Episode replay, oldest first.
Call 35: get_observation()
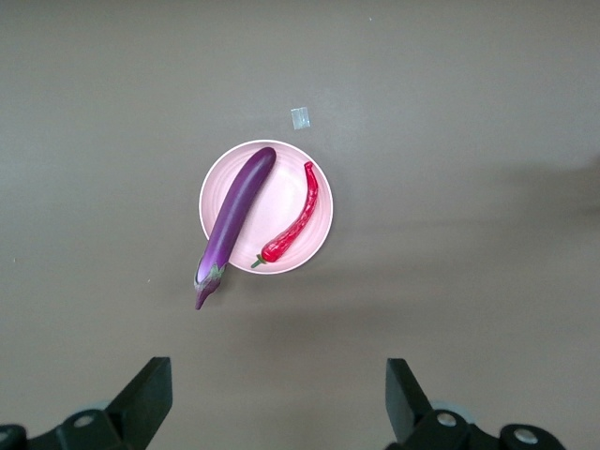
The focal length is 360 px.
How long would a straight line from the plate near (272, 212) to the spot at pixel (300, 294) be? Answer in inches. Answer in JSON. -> {"value_in": 5.3}
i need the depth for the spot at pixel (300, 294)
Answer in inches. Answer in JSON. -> {"value_in": 22.5}
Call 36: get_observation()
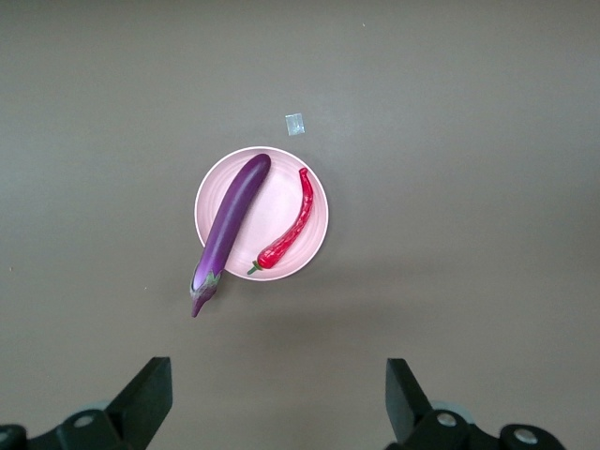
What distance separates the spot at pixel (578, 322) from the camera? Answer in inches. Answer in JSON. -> {"value_in": 21.9}
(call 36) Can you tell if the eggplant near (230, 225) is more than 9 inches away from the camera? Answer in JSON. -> {"value": true}
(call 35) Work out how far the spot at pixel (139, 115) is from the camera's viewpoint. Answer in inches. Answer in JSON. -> {"value_in": 21.7}
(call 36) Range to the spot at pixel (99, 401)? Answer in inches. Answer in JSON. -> {"value_in": 23.5}
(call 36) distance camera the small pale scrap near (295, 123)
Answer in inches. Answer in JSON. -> {"value_in": 21.4}
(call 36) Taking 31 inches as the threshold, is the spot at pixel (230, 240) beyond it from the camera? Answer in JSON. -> {"value": false}
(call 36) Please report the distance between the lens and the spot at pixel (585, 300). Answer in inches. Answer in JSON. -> {"value_in": 21.7}
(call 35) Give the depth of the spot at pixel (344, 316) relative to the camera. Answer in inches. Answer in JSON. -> {"value_in": 22.5}
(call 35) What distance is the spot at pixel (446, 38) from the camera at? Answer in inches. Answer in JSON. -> {"value_in": 20.5}
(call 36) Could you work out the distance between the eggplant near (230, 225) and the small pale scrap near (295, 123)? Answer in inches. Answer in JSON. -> {"value_in": 7.1}
